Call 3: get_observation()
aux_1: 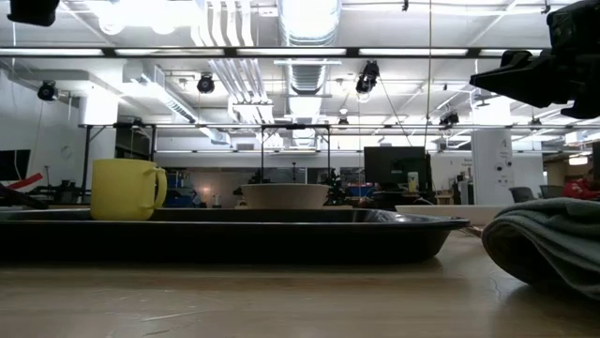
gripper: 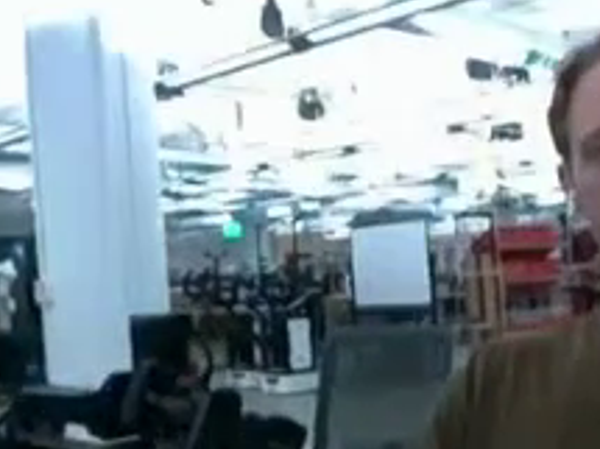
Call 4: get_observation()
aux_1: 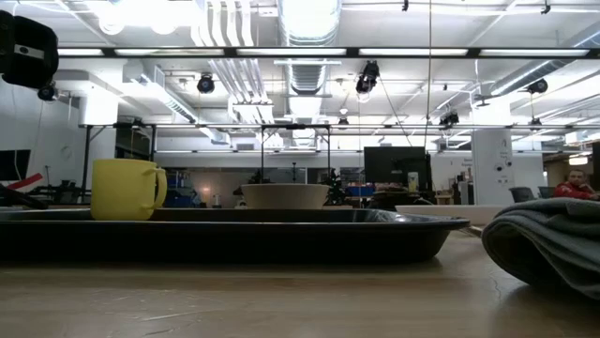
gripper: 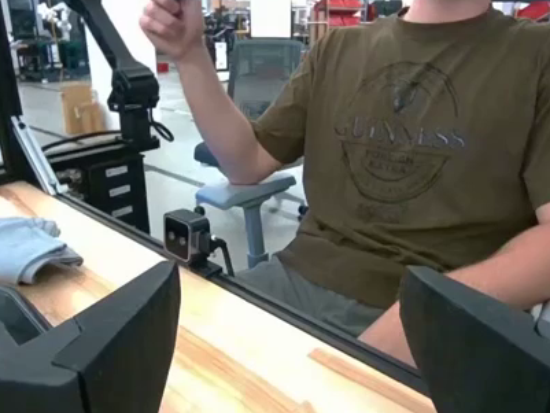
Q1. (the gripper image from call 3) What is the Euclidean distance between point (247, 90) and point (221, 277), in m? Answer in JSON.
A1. {"answer_m": 1.11}

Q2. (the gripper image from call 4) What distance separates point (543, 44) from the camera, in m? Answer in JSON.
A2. {"answer_m": 0.53}

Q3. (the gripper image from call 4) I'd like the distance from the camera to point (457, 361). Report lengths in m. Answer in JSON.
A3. {"answer_m": 0.08}

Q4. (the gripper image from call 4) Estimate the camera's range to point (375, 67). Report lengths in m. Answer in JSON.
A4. {"answer_m": 0.62}

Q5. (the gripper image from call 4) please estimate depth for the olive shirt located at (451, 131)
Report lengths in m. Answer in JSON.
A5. {"answer_m": 0.56}

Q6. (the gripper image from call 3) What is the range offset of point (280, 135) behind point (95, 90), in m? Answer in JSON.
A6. {"answer_m": 0.79}

